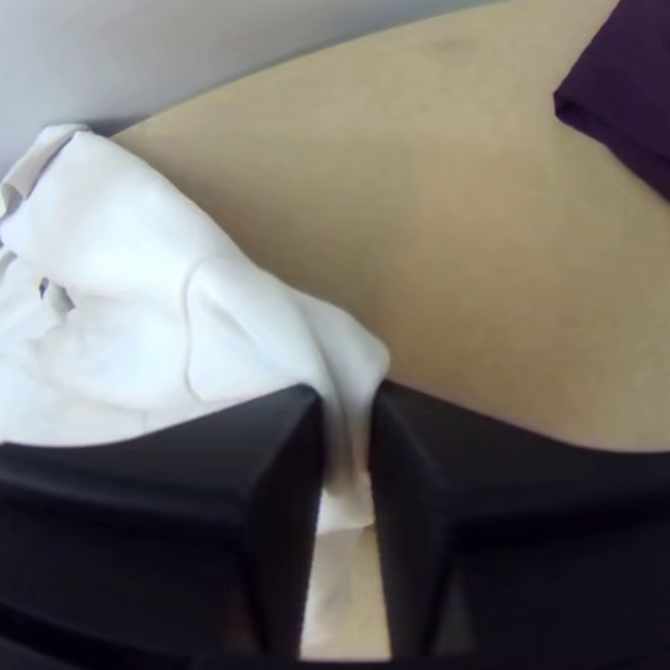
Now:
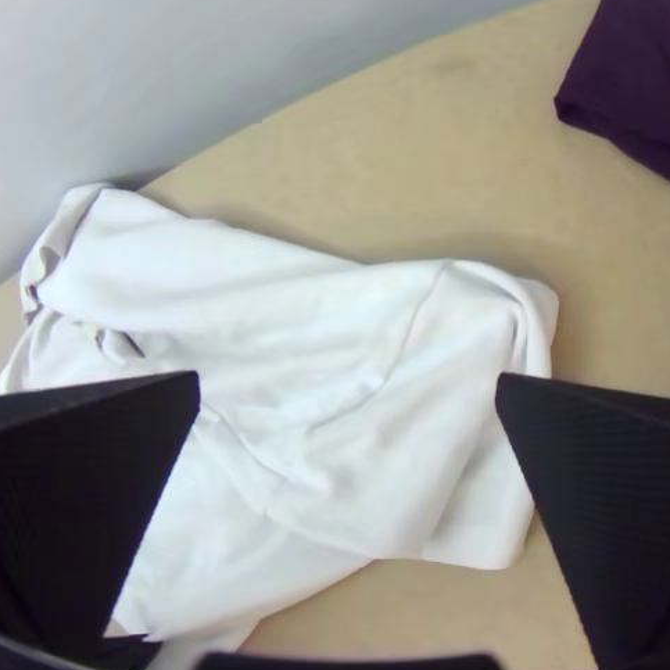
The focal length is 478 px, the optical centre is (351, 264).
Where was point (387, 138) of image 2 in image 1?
[371, 111]
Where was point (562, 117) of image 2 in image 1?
[560, 114]
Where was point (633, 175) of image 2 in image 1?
[627, 187]
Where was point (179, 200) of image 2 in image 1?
[151, 150]
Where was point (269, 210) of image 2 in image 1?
[237, 170]
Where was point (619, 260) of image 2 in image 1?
[598, 275]
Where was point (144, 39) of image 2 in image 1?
out of view
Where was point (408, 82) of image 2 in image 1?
[403, 57]
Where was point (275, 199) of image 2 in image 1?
[245, 159]
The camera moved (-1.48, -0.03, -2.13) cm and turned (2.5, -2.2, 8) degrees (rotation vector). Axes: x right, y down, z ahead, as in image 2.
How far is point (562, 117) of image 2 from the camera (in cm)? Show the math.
Same point in image 1: (560, 114)
Lens distortion: too large to triangulate
Estimated depth: about 28.2 cm
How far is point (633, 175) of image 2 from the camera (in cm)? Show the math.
Same point in image 1: (627, 187)
Lens distortion: too large to triangulate
Estimated depth: about 25.4 cm
